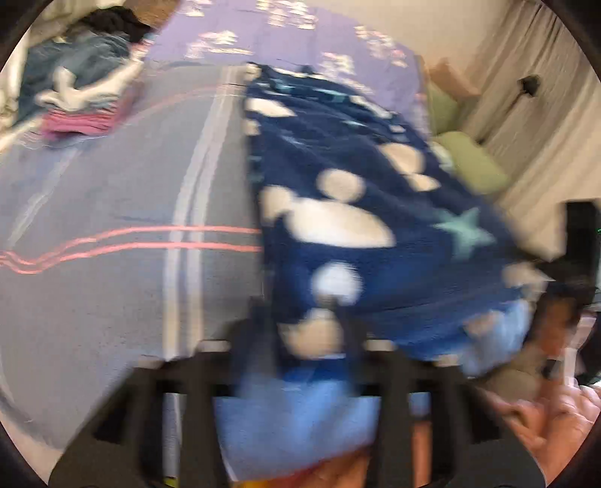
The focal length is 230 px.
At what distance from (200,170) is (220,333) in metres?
0.14

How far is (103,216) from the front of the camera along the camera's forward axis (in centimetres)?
13.4

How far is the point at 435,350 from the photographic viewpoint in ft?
0.38

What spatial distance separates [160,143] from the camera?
0.20 meters

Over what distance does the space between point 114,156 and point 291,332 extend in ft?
0.90

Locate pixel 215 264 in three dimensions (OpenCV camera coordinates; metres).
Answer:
(-0.049, 0.011, 0.131)

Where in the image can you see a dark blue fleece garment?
[360, 210]

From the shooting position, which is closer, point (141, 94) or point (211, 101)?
point (211, 101)

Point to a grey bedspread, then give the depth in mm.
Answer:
[112, 210], 138 mm

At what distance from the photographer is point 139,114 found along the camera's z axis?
302mm

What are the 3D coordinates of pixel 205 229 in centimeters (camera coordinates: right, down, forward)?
(-6.1, -1.0, 14.4)

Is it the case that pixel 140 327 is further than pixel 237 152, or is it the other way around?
pixel 237 152

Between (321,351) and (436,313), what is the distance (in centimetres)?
7.3

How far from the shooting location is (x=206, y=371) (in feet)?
0.21

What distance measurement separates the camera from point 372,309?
0.11 m

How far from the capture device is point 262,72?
321 millimetres

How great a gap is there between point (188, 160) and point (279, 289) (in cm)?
15.4

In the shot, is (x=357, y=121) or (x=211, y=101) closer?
(x=211, y=101)

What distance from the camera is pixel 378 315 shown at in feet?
0.37
